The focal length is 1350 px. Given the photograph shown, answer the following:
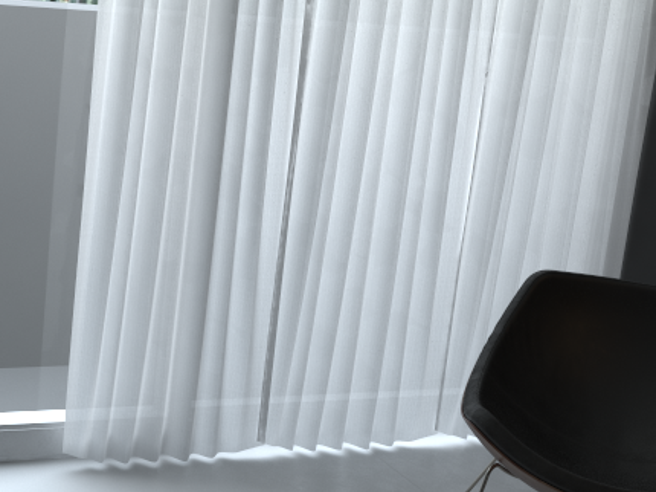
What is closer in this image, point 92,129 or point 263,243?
point 92,129

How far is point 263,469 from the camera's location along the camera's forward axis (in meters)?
3.91

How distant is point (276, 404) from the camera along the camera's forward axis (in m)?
3.98

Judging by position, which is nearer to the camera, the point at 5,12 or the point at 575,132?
the point at 5,12

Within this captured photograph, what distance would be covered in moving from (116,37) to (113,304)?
731mm

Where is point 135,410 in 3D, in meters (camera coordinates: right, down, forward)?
(-0.54, 0.46, 3.74)

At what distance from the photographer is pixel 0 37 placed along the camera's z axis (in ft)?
11.3

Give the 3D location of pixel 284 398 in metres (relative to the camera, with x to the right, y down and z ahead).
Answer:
(-0.13, 0.45, 3.99)

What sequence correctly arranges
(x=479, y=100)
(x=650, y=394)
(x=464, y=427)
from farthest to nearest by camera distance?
(x=464, y=427) → (x=479, y=100) → (x=650, y=394)

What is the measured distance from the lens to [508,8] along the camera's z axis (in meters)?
4.07

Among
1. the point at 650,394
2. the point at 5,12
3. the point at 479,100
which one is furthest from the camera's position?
the point at 479,100

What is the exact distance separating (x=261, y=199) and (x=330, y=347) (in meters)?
0.53

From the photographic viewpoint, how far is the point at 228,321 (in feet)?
12.7

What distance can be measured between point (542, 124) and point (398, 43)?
21.2 inches

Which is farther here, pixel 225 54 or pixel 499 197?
pixel 499 197

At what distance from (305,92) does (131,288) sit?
0.74m

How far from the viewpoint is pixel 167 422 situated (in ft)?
12.7

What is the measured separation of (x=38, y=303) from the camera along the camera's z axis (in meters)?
3.69

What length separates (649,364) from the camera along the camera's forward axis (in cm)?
371

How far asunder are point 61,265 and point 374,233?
37.3 inches

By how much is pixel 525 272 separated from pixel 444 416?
514 millimetres

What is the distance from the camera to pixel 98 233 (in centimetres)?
360

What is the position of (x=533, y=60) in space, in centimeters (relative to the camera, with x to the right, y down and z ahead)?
(60, -55, 410)
